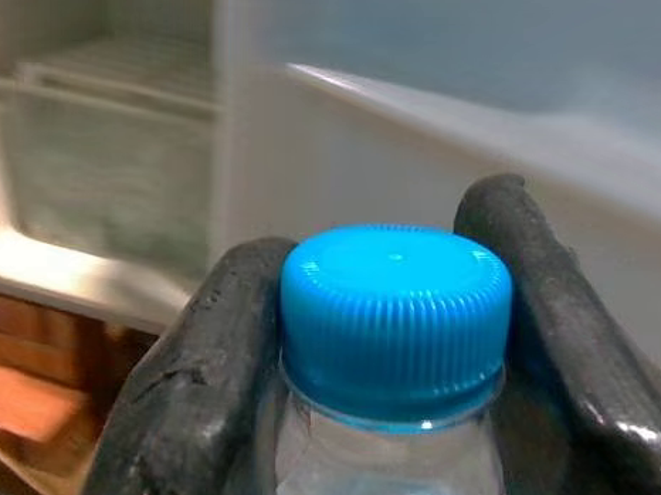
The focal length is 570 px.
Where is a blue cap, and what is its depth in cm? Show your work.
Pixel: (396, 309)
Opposite edges: (282, 324), (507, 324)
Span in pixels = 507 - 282 = 225 px
Actual span ≈ 2.8 cm
Distance = focal length * actual span / span in pixels = 570 * 2.8 / 225 = 7.1 cm
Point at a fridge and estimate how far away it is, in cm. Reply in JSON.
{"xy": [302, 107], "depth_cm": 36.9}
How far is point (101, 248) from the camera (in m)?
0.76
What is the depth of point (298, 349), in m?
0.07
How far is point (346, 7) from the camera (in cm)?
34.3
